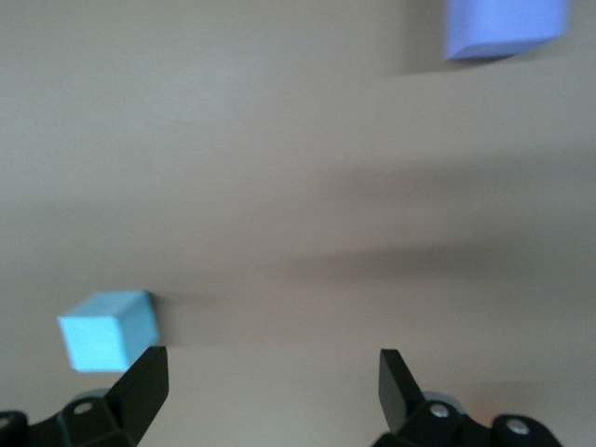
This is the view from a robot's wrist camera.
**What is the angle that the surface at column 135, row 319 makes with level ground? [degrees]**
88°.

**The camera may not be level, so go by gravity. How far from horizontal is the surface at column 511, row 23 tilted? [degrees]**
3°.

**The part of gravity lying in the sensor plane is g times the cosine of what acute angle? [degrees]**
73°.

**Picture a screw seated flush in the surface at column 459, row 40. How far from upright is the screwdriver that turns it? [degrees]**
90°.

